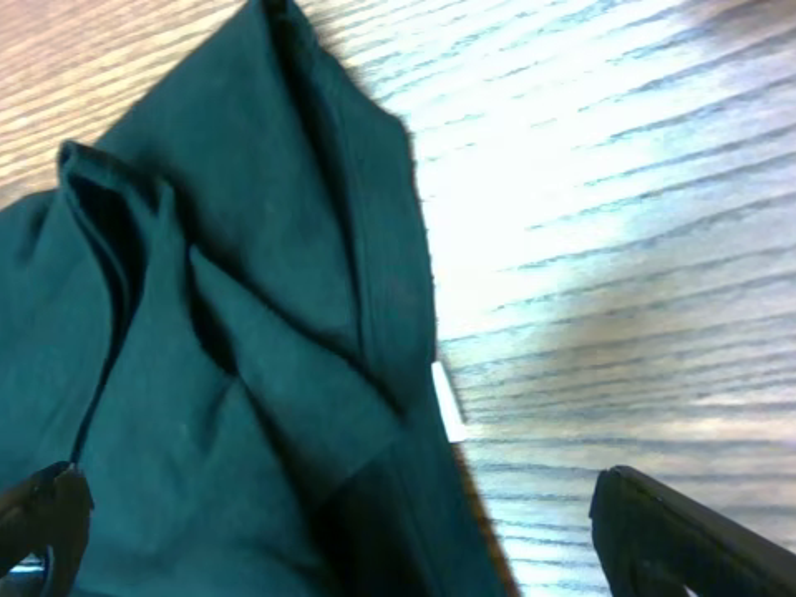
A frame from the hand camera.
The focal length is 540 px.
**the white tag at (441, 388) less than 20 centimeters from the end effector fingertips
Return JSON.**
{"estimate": true}

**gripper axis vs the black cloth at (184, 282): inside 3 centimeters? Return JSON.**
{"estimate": false}

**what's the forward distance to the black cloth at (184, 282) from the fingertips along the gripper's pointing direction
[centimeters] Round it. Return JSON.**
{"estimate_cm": 10}

